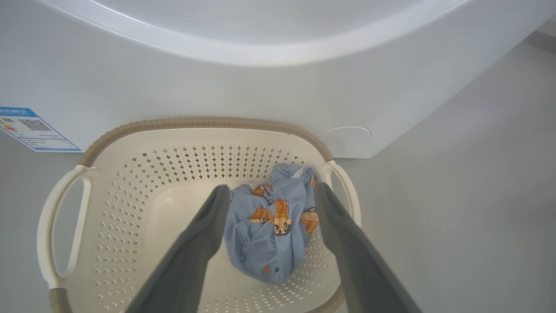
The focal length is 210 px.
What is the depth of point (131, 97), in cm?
21.9
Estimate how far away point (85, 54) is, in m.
0.169
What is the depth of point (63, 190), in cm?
18.7
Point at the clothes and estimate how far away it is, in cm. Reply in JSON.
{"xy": [269, 235], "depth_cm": 27.6}
